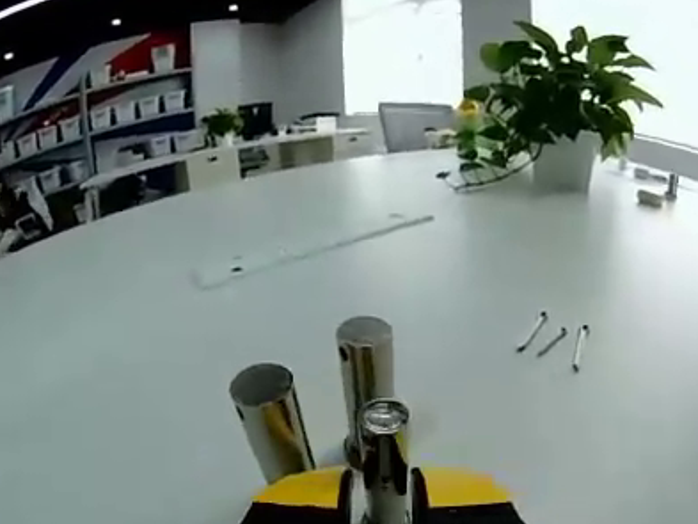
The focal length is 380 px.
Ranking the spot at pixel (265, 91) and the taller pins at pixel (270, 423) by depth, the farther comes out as the spot at pixel (265, 91).
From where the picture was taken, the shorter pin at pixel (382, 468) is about 9.2 centimeters away.
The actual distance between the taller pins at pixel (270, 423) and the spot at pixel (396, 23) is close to 405.2 centimeters.
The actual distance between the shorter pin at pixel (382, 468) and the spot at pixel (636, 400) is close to 16.1 centimeters.
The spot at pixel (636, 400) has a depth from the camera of 15.1 centimeters.
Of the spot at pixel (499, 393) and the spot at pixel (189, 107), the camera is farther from the spot at pixel (189, 107).
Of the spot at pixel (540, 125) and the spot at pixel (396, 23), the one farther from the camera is the spot at pixel (396, 23).
